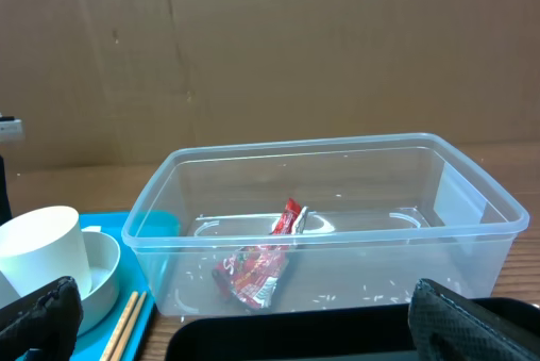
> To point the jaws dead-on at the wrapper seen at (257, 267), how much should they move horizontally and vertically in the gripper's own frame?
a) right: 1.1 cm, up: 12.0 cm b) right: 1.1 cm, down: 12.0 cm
b
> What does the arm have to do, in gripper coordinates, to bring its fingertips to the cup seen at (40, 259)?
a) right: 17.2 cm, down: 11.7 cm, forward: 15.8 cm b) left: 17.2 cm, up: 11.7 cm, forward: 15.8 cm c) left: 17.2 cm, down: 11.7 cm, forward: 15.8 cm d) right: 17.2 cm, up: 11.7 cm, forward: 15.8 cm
c
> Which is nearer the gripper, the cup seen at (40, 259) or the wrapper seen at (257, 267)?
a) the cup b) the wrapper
b
